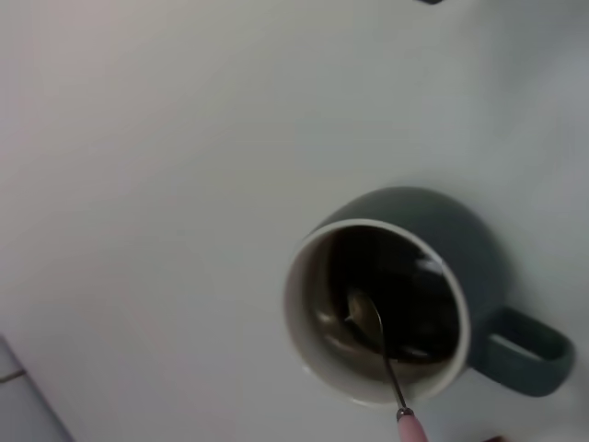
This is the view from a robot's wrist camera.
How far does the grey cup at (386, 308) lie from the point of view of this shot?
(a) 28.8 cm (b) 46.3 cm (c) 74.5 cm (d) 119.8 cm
a
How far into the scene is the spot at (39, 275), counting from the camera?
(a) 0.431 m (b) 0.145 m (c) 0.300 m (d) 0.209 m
a
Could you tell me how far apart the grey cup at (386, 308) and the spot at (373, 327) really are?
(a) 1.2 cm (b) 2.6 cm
a
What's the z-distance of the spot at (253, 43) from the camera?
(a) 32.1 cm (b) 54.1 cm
a
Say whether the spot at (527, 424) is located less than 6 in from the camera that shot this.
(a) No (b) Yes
a
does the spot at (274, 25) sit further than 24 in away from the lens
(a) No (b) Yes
a
